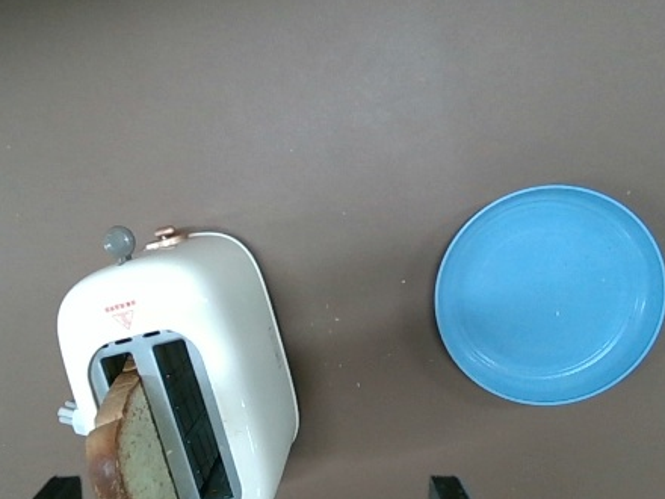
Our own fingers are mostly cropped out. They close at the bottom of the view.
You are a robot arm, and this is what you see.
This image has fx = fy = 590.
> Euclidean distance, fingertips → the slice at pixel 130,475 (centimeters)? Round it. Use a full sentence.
The separation between the fingertips and the slice at pixel 130,475 measures 24 centimeters.
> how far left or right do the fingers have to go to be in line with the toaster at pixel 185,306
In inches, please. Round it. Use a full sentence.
The TCP must translate sideways to align with the toaster at pixel 185,306, by 3 inches to the left.
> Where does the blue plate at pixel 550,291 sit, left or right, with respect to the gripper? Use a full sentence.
With respect to the fingers, the blue plate at pixel 550,291 is located on the right.
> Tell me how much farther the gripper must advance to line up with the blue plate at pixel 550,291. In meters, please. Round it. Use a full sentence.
Looking down the gripper's axis, the fingertips are behind the blue plate at pixel 550,291 by 0.37 meters.
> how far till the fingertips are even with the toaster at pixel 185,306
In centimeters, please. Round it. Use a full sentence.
The axial distance from the jaws to the toaster at pixel 185,306 is 25 centimeters.
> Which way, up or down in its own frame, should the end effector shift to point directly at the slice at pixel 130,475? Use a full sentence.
In the gripper's own frame, the vertical direction toward the slice at pixel 130,475 is down.
